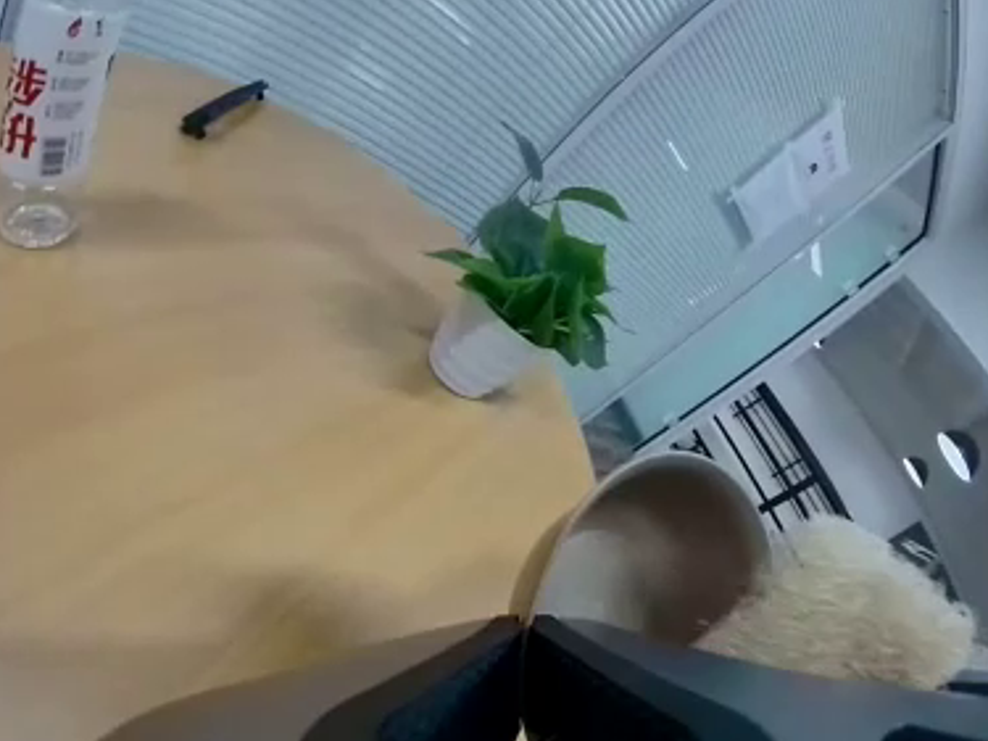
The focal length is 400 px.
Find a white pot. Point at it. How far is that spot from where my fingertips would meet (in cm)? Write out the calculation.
Where the fingertips would meet: pixel (545, 603), depth ≈ 11.0 cm
White pot: pixel (480, 354), depth ≈ 35.3 cm
Forward = object depth - fingertip depth = 35.3 - 11.0 = 24.3 cm
Right of the fingertips ≈ -4.1 cm
Down from the fingertips ≈ -11.2 cm
Total distance = sqrt(forward^2 + right^2 + down^2) = sqrt(24.3^2 + (-4.1)^2 + (-11.2)^2) = 27.1 cm
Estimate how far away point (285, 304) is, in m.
0.301
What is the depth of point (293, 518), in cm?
21.5
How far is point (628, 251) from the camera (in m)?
1.152
